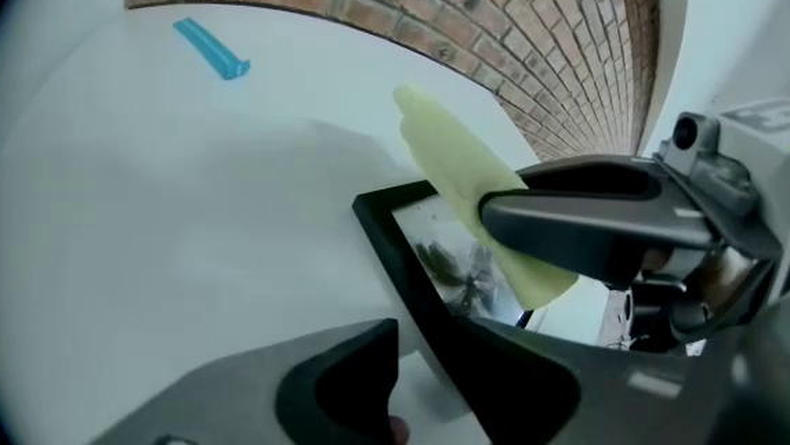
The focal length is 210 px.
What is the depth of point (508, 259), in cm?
11.3
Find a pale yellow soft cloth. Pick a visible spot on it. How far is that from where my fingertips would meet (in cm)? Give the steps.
Where the fingertips would meet: at (439, 314), depth ≈ 11.0 cm
Pale yellow soft cloth: at (456, 161), depth ≈ 10.3 cm
Forward = object depth - fingertip depth = 10.3 - 11.0 = -0.7 cm
Right of the fingertips ≈ 0.8 cm
Down from the fingertips ≈ -8.3 cm
Distance = √(forward² + right² + down²) = √((-0.7)² + 0.8² + (-8.3)²) = 8.4 cm
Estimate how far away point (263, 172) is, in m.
0.10
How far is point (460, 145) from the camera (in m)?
0.10
